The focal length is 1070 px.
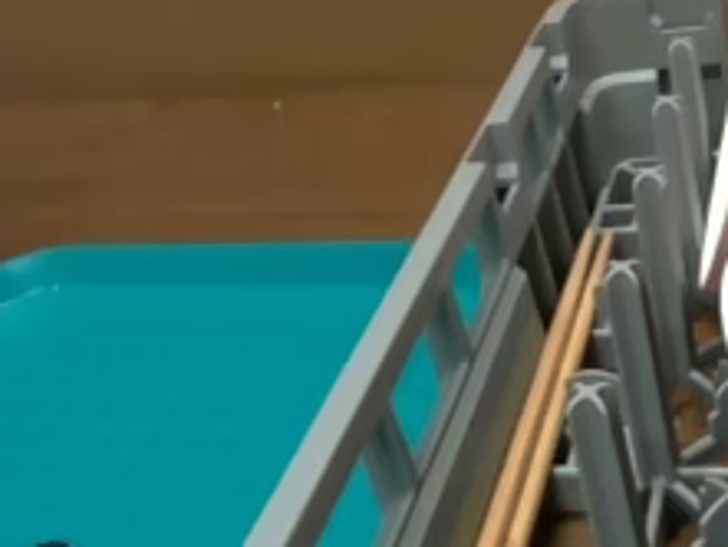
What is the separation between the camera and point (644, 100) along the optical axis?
0.463m

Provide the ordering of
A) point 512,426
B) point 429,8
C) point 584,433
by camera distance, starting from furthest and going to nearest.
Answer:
point 429,8, point 512,426, point 584,433

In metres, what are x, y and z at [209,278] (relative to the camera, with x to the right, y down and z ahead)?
(-0.069, 0.002, 0.535)

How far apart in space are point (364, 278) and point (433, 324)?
193 mm

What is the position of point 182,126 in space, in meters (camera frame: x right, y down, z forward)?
(-0.114, -0.097, 0.740)

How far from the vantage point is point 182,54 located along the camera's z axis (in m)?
0.769

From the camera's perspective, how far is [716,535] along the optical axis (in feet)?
0.936

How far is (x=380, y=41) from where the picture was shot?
68.9 centimetres

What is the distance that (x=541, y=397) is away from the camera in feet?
1.176

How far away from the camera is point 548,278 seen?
402 mm

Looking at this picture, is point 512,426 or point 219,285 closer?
point 512,426

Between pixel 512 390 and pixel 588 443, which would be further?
pixel 512 390

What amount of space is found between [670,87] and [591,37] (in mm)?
42

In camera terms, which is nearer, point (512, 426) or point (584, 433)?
point (584, 433)

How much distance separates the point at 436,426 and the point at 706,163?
206 millimetres

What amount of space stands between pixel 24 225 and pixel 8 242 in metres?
0.017

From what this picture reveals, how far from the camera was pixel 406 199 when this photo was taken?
563 mm

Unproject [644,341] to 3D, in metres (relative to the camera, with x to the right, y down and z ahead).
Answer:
(0.079, 0.019, 0.294)

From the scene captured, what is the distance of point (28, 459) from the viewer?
455mm

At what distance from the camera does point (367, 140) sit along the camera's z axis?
63.9 centimetres

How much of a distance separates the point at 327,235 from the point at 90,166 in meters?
0.234

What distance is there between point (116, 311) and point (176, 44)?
28.6 centimetres

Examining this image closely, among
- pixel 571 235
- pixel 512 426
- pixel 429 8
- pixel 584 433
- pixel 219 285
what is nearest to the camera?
pixel 584 433
